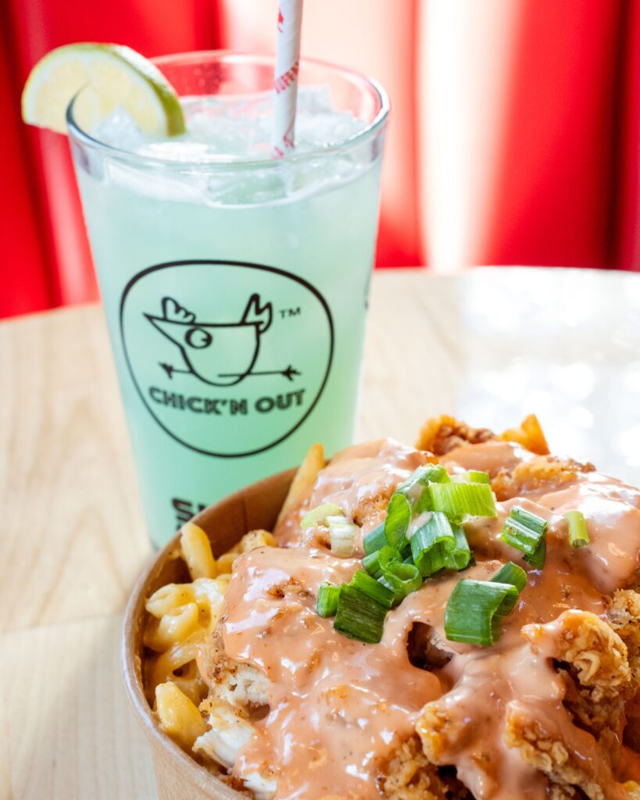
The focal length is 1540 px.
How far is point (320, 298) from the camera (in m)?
0.430
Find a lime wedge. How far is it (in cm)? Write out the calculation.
Pixel: (101, 89)
Edges: (27, 82), (179, 101)
Size in pixels = sqrt((179 - 27)^2 + (101 - 82)^2) = 153 px
Physical size ≈ 4.3 cm
Depth = focal length * physical size / size in pixels = 1540 * 4.3 / 153 = 43.3 cm
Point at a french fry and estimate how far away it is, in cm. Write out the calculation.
Pixel: (303, 478)
Edges: (277, 524), (322, 445)
Size in pixels = sqrt((322 - 277)^2 + (524 - 445)^2) = 91 px
Physical size ≈ 2.3 cm
Depth = focal length * physical size / size in pixels = 1540 * 2.3 / 91 = 38.9 cm
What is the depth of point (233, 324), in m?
0.422
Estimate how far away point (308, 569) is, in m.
0.347
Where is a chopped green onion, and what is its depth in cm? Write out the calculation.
Pixel: (478, 611)
Edges: (446, 637), (511, 584)
Size in pixels = sqrt((511 - 446)^2 + (637 - 584)^2) = 84 px
Physical size ≈ 1.8 cm
Depth = focal length * physical size / size in pixels = 1540 * 1.8 / 84 = 33.0 cm
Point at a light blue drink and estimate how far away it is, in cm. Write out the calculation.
Pixel: (234, 277)
Edges: (162, 541), (258, 62)
Size in pixels = sqrt((258 - 162)^2 + (541 - 62)^2) = 489 px
Physical size ≈ 13.7 cm
Depth = focal length * physical size / size in pixels = 1540 * 13.7 / 489 = 43.1 cm
